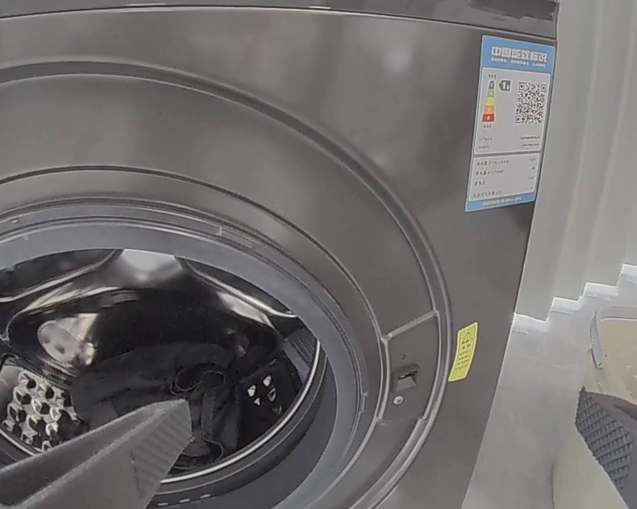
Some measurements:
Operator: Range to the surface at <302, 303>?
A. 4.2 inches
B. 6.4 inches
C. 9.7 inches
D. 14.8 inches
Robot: C.
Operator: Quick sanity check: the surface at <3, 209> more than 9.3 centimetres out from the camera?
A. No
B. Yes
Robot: B.
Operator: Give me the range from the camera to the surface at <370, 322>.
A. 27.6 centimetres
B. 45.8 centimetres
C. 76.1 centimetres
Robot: A.
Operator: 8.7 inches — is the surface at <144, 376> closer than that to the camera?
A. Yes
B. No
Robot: B.
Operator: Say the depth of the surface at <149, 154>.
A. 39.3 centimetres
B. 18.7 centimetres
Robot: B.
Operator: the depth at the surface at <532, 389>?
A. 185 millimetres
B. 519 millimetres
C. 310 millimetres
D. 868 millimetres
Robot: D.
